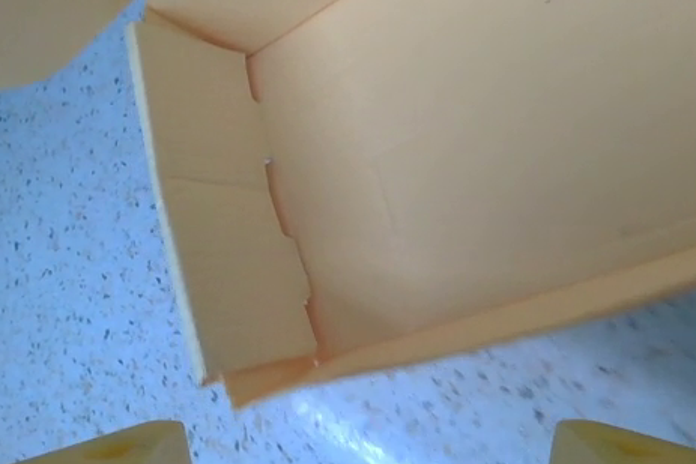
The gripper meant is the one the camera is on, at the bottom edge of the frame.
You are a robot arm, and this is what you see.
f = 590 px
The box seen at (466, 108) left of the gripper? (Y/N)
Answer: N.
Tell me the along-axis distance from the gripper's tips to the box seen at (466, 108). I need it in centimetres. Roughly is fine.
Answer: 8 cm.
